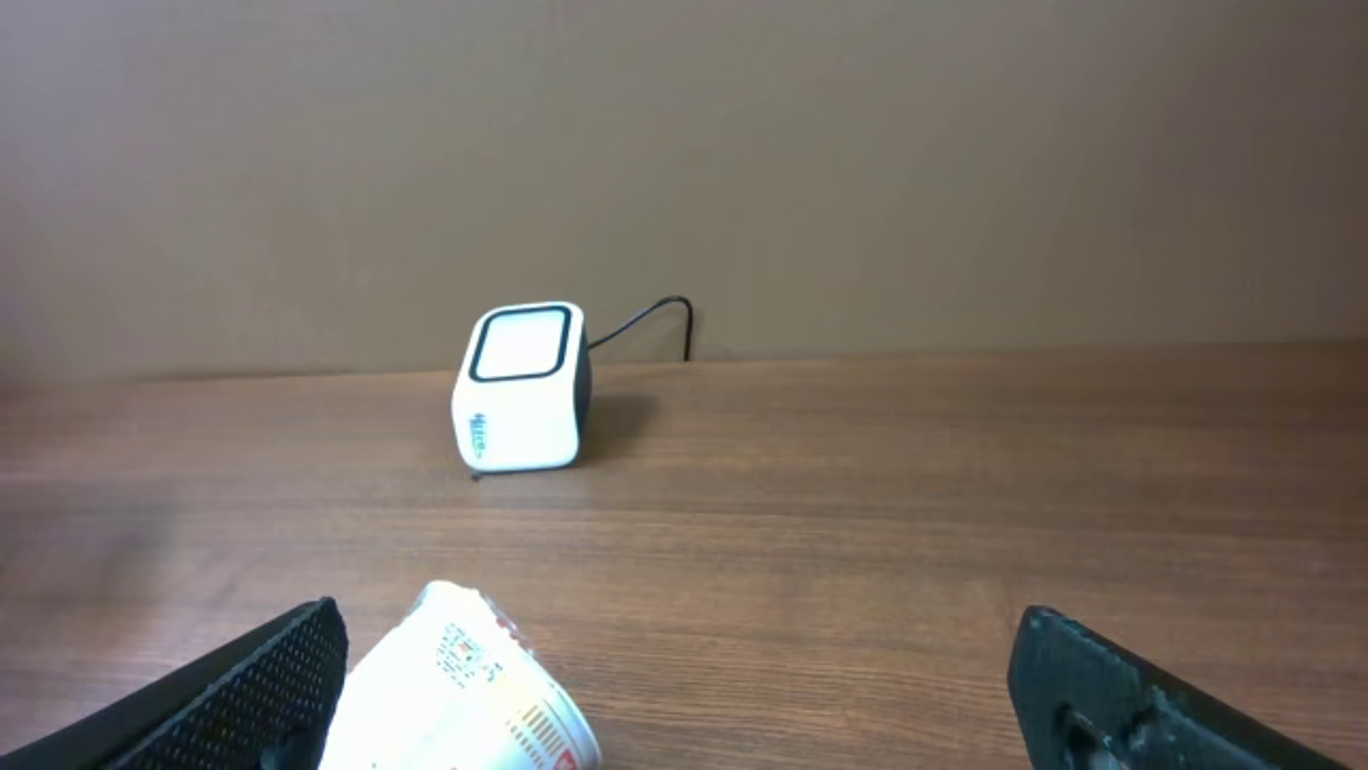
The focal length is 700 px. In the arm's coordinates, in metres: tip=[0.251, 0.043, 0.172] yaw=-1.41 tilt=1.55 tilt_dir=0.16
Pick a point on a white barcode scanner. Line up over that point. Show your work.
White barcode scanner: pixel (524, 381)
Spot straight below the gripper: below the picture
Gap right in the picture ~ -0.124 m
Gap up in the picture ~ 0.373 m
Picture right, in the arm's axes = (cos(yaw), sin(yaw)) = (cos(-1.41), sin(-1.41)) = (0.160, -0.987)
Picture up, in the arm's axes = (-sin(yaw), cos(yaw)) = (0.987, 0.160)
Move = gap right * picture right + gap up * picture up = -0.124 * (0.160, -0.987) + 0.373 * (0.987, 0.160) = (0.348, 0.182) m
Target = tip + move = (0.251, 0.043) + (0.348, 0.182) = (0.599, 0.225) m
Length of the move = sqrt(0.348**2 + 0.182**2) = 0.393 m
Lined up before the move (within 0.02 m)? 0.393 >= 0.02, so no
